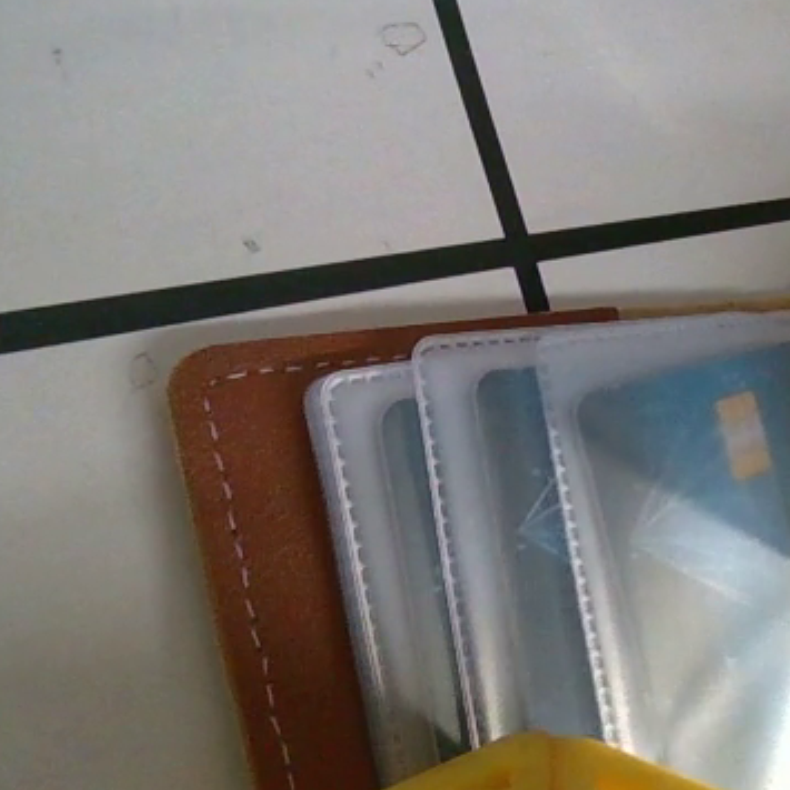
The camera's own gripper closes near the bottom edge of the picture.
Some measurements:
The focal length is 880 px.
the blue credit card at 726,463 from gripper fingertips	0.05 m
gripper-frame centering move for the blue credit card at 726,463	Right by 0.02 m and up by 0.02 m
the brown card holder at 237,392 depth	0.09 m
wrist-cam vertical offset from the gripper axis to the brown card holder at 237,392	Up by 0.04 m
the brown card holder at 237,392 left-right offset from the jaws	Left by 0.03 m
